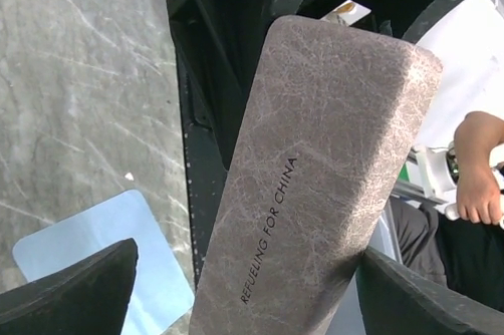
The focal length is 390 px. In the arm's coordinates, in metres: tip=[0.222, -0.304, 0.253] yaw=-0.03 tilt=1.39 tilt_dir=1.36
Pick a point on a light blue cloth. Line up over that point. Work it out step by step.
Light blue cloth: pixel (163, 296)
Going straight down, the gripper lands at: (33, 316)
Error right in the picture ≈ 0.116 m
Error up in the picture ≈ 0.035 m
Picture right, in the arm's axes = (cos(yaw), sin(yaw)) = (cos(-0.03), sin(-0.03)) = (1.000, -0.030)
Picture up, in the arm's axes = (-sin(yaw), cos(yaw)) = (0.030, 1.000)
Move = error right · picture right + error up · picture up = 0.116 · (1.000, -0.030) + 0.035 · (0.030, 1.000) = (0.117, 0.032) m
Goal = tip + move = (0.222, -0.304) + (0.117, 0.032) = (0.339, -0.272) m
Length of the move = √(0.117² + 0.032²) = 0.121 m
Lined up already (within 0.02 m)? 0.121 ≥ 0.02, so no
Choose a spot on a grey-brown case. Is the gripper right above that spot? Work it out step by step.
Grey-brown case: pixel (340, 97)
Going straight down, the gripper lands at: (33, 316)
Error right in the picture ≈ -0.011 m, after correcting for the viewing angle (in raw pixels, the point is right of the landing spot)
Error up in the picture ≈ 0.036 m
Picture right, in the arm's axes = (cos(yaw), sin(yaw)) = (cos(-0.03), sin(-0.03)) = (1.000, -0.030)
Picture up, in the arm's axes = (-sin(yaw), cos(yaw)) = (0.030, 1.000)
Move = error right · picture right + error up · picture up = -0.011 · (1.000, -0.030) + 0.036 · (0.030, 1.000) = (-0.010, 0.036) m
Goal = tip + move = (0.222, -0.304) + (-0.010, 0.036) = (0.212, -0.268) m
Length of the move = √((-0.010)² + 0.036²) = 0.037 m
Lined up (within 0.02 m)? 0.037 ≥ 0.02, so no
